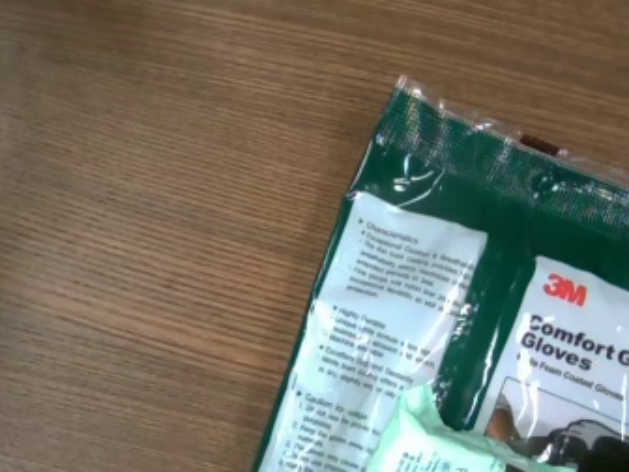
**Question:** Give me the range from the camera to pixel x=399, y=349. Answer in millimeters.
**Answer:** 226 millimeters.

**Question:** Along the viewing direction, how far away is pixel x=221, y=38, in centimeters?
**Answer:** 25.2 centimeters.

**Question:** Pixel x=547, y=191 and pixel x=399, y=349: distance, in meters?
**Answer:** 0.084 meters.

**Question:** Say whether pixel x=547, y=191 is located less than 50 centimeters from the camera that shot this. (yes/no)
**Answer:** Yes.

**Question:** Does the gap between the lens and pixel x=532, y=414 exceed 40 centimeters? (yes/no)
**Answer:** No.

